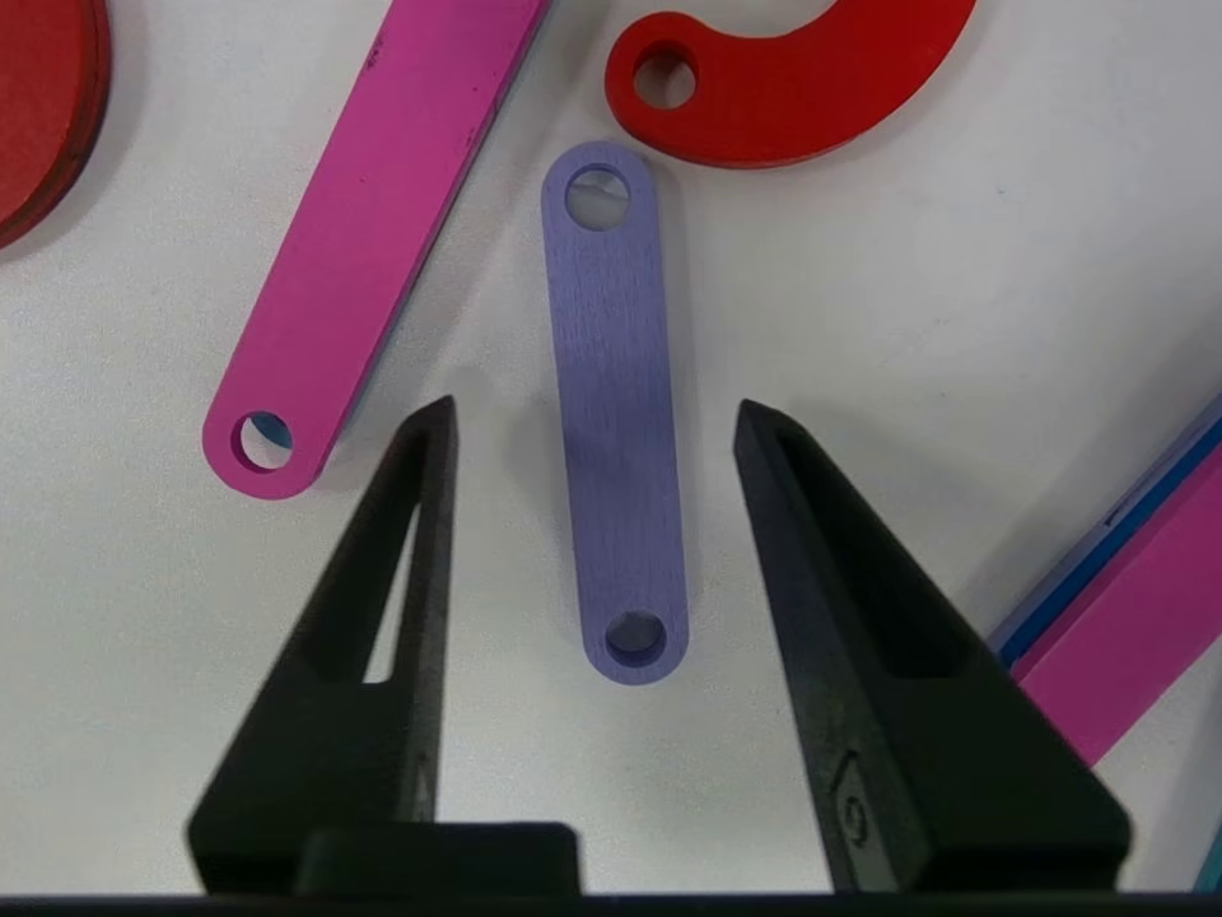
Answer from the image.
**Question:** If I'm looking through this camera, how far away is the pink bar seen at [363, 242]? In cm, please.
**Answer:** About 12.3 cm

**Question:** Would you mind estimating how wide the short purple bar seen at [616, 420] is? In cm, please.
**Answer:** About 1.8 cm

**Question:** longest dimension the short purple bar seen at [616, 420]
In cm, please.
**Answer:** About 8.7 cm

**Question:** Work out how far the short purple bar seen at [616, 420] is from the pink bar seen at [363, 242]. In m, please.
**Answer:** About 0.047 m

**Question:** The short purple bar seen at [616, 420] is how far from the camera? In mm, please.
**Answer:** About 130 mm

